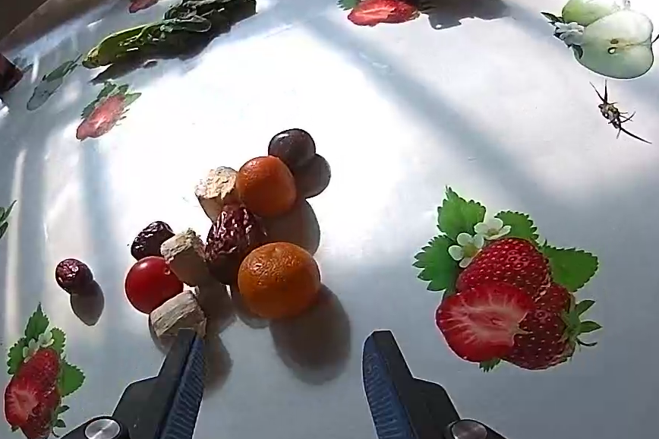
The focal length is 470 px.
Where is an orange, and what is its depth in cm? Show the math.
Position in the image: (277, 276)
Edge pixels: (238, 290), (318, 270)
Apparent size = √((318 − 238)² + (290 − 270)²) = 82 px
True size ≈ 3.6 cm
Depth = focal length × true size / apparent size = 470 × 3.6 / 82 = 20.6 cm
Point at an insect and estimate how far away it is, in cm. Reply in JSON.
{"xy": [610, 112], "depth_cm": 19.7}
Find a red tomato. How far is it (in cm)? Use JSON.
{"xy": [150, 283], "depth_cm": 22.6}
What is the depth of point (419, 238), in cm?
20.8
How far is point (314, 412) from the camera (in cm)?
18.0
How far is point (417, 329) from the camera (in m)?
0.184
